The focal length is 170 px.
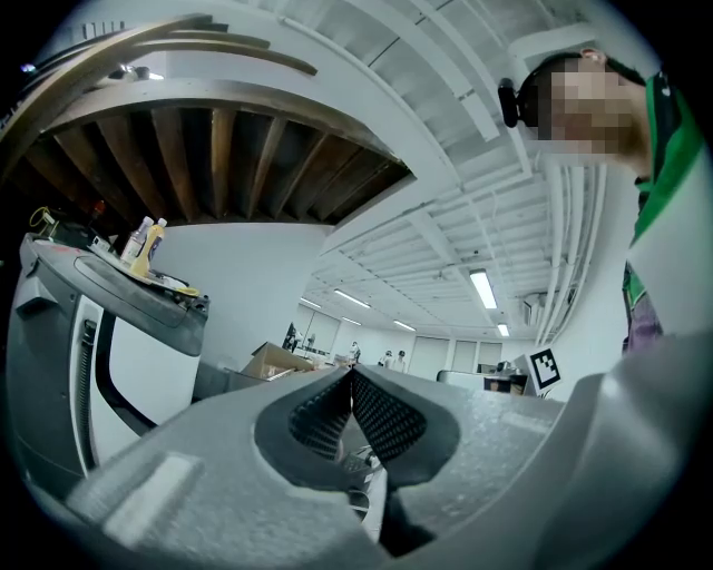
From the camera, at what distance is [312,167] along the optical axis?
111.9 centimetres

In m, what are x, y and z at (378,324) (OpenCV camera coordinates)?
(0.731, 1.346, 5.156)

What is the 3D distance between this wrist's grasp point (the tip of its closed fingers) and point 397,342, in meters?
5.407

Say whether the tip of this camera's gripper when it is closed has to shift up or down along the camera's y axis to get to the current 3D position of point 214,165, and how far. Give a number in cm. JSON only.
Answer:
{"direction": "up", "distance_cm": 74.1}

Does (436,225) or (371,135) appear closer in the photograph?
(371,135)

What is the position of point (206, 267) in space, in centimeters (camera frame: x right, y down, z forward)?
(-135.7, -12.9, 124.5)

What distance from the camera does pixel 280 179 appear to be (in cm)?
110.9

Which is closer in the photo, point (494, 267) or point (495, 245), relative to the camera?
point (495, 245)

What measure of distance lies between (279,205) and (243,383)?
1428 mm

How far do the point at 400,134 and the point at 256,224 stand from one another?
152.6 centimetres

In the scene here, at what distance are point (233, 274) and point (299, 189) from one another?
101.0 centimetres

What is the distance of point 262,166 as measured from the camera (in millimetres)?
874

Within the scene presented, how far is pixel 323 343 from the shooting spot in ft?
15.836

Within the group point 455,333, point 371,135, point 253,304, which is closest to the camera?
point 371,135

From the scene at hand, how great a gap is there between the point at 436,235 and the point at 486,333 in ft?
13.406

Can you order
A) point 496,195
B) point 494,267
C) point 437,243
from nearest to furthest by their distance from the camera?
point 496,195 → point 437,243 → point 494,267

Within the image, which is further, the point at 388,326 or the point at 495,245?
the point at 388,326

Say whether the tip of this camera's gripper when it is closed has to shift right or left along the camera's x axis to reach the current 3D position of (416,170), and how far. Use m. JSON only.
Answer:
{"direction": "right", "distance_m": 0.430}

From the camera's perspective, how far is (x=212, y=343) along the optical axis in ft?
4.065

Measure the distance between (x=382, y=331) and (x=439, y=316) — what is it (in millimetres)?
1833

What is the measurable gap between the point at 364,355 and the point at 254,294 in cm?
420.6

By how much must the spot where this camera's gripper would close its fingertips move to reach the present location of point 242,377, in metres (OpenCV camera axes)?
(-0.548, 0.410, 0.544)

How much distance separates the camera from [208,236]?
1255 millimetres

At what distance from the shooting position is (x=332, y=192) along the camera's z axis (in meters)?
1.503

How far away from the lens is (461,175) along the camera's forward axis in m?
0.993

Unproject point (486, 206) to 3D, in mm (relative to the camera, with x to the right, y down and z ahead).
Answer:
(1239, -712, 1271)

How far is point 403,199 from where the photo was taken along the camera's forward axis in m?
1.327
